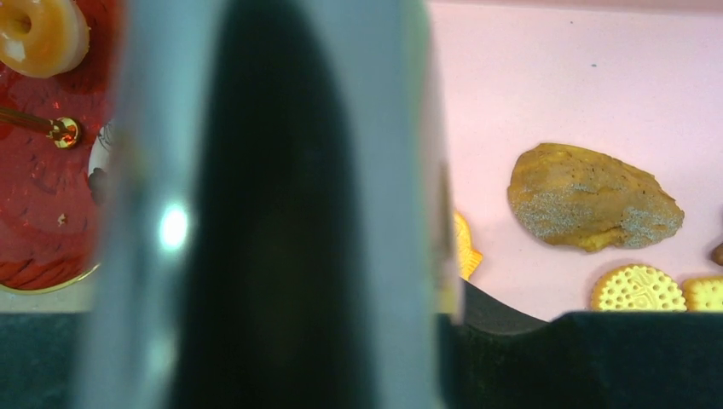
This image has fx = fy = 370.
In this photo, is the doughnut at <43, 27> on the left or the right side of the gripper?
left
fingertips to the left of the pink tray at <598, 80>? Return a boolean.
true
